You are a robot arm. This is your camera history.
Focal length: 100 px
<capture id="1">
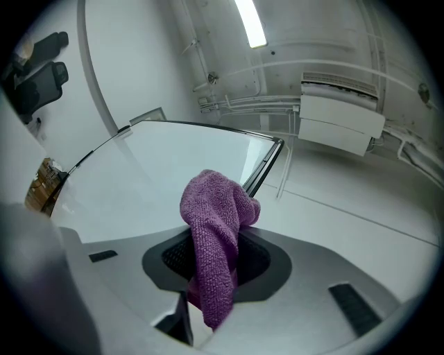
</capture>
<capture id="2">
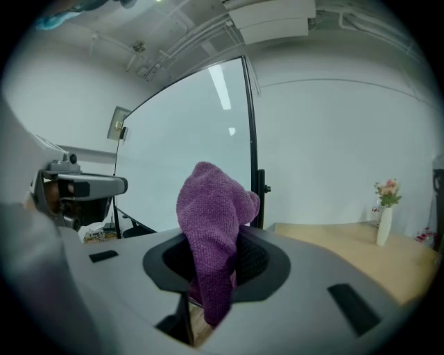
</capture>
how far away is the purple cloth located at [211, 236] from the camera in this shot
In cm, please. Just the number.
6.6
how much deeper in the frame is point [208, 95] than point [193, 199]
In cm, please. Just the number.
31.4
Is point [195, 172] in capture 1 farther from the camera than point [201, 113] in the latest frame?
no
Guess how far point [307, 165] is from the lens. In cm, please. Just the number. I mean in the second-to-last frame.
98.7
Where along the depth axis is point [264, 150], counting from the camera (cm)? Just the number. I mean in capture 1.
21.1
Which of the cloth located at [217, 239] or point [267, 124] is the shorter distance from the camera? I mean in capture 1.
cloth located at [217, 239]
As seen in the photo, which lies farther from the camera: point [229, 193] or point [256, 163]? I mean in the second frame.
point [256, 163]
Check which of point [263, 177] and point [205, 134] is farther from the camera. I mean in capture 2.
point [205, 134]
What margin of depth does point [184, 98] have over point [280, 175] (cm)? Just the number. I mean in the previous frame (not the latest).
69.0
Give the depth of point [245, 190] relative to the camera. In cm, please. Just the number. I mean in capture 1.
14.8
